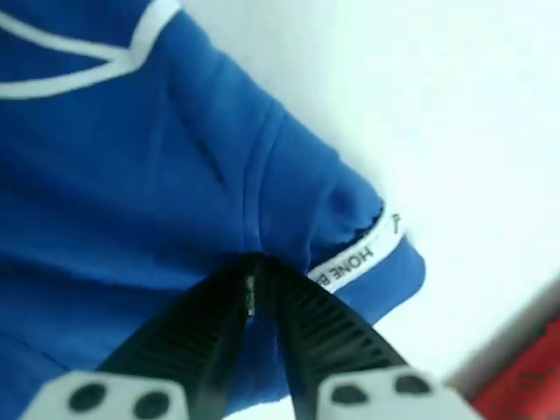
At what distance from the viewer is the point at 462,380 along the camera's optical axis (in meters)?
0.140

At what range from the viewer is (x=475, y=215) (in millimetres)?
115

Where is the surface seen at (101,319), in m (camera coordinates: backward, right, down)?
(-0.122, -0.057, 0.034)

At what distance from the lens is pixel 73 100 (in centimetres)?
9.7

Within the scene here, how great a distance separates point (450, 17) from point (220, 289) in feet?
0.295

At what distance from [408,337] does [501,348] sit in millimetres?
32

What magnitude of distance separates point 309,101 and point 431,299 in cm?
7.4

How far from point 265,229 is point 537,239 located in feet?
0.266

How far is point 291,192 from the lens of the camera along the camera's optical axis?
0.109m

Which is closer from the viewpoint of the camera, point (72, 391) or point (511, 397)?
point (72, 391)

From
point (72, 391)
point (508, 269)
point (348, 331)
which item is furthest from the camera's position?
point (508, 269)

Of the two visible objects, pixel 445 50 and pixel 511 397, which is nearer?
pixel 445 50

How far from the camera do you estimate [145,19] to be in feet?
0.299

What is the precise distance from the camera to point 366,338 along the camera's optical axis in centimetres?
9.2

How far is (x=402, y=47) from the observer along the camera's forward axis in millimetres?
98

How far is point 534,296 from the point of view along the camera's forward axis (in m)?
0.126

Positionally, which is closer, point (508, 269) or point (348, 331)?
point (348, 331)

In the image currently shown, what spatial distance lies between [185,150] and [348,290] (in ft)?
0.205

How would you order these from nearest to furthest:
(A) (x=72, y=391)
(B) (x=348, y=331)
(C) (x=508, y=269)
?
(A) (x=72, y=391), (B) (x=348, y=331), (C) (x=508, y=269)

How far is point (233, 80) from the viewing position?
0.098 metres

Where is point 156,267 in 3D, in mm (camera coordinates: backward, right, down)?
(-118, -39, 17)

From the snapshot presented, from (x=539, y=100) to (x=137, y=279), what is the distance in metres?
0.122

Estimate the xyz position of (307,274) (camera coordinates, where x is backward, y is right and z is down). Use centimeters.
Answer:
(-11.8, 0.6, 1.9)
